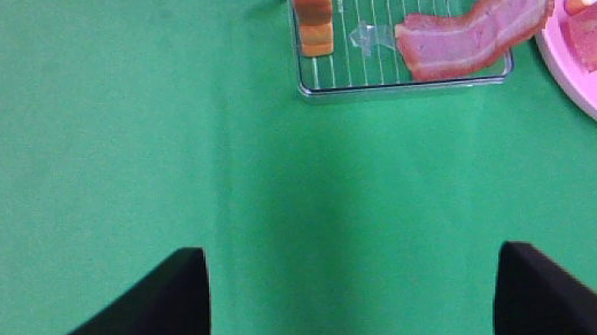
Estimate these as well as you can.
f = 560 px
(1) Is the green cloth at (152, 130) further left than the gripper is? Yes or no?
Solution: Yes
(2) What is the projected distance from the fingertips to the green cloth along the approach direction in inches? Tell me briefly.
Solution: Roughly 9.1 inches.
